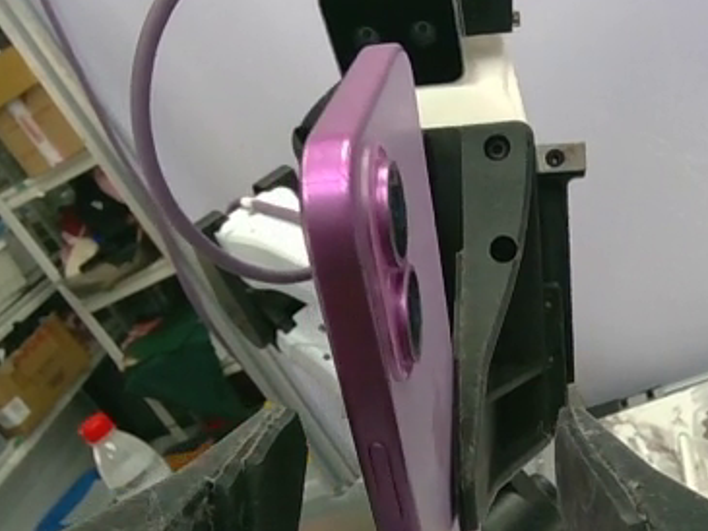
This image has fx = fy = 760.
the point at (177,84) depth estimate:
74.9 centimeters.
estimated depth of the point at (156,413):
262.9 centimeters.
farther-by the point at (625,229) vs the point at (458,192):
51.4 centimeters.
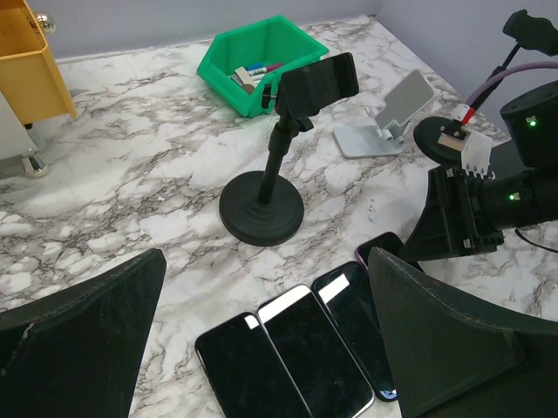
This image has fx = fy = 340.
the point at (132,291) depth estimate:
11.6 centimeters.
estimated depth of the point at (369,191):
51.5 centimeters.
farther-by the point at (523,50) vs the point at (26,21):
21.1 centimeters.
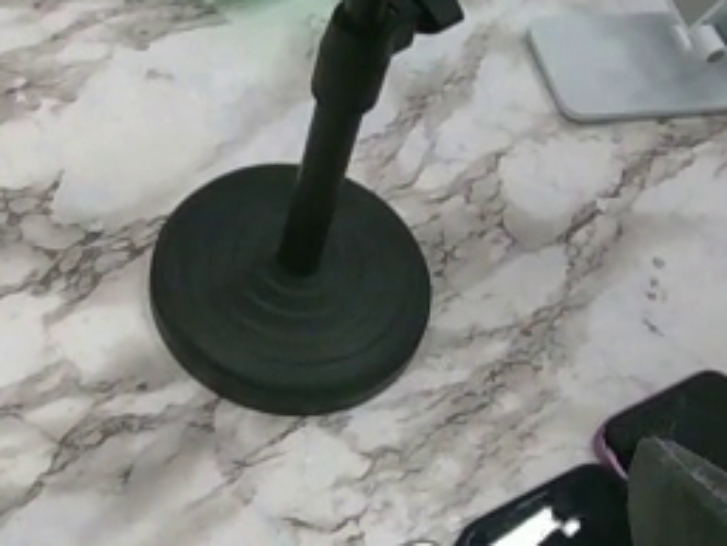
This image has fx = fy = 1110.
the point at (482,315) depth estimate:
46.3 centimeters.
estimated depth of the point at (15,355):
41.1 centimeters.
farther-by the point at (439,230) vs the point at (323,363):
6.4 centimeters.
